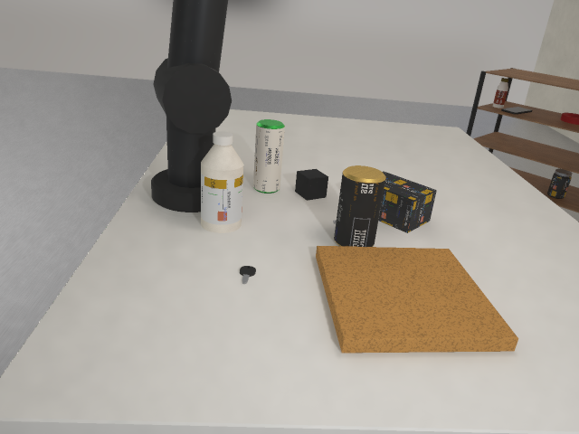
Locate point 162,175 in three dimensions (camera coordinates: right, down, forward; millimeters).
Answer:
(-230, -75, 887)

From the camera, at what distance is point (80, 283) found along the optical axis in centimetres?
62.7

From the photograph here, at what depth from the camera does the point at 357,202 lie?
72.0 centimetres

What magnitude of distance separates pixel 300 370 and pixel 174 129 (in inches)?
18.57

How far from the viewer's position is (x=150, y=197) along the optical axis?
88.1 cm

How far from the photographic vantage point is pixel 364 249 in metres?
0.725

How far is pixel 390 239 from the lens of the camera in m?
0.806

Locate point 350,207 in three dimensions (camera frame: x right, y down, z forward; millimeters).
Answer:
(92, -14, 728)

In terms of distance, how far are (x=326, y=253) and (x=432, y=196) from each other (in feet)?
0.874

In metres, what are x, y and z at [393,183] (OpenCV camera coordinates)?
(0.186, -0.059, 0.865)

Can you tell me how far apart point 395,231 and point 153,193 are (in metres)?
0.427

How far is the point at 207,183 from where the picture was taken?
74.9 centimetres

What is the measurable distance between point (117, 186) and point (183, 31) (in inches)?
75.01

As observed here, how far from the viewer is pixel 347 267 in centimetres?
67.4

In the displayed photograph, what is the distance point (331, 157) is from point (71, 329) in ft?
2.507

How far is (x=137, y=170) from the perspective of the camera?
107.41 inches

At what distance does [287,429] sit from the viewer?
0.450 metres

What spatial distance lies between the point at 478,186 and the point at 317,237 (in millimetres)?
481
